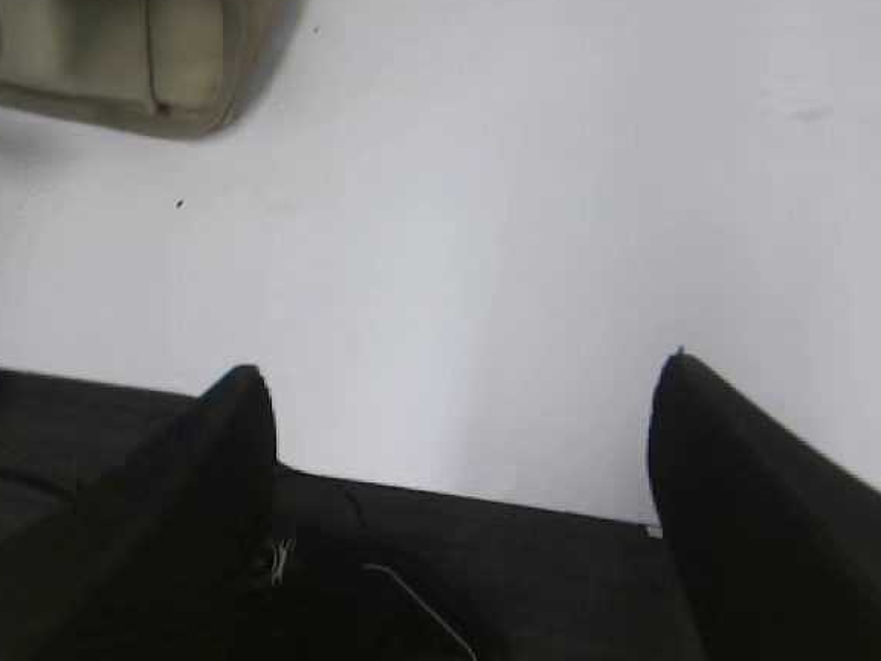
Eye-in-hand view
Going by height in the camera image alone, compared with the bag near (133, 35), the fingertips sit lower.
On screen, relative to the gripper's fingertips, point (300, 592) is lower.
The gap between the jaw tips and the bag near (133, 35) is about 20.8 cm.
